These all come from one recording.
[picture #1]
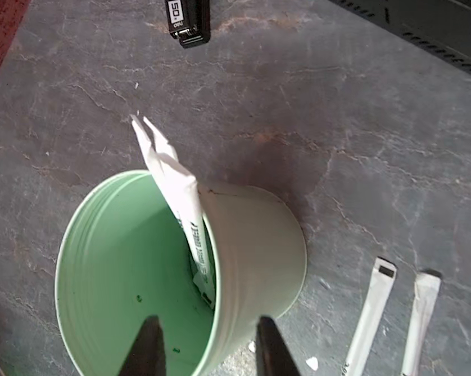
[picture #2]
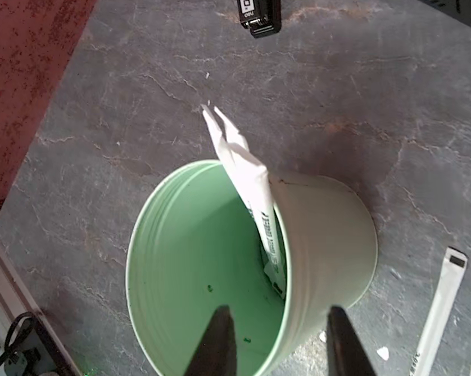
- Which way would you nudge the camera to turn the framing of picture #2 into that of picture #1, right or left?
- Right.
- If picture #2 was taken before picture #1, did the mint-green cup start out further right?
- Yes.
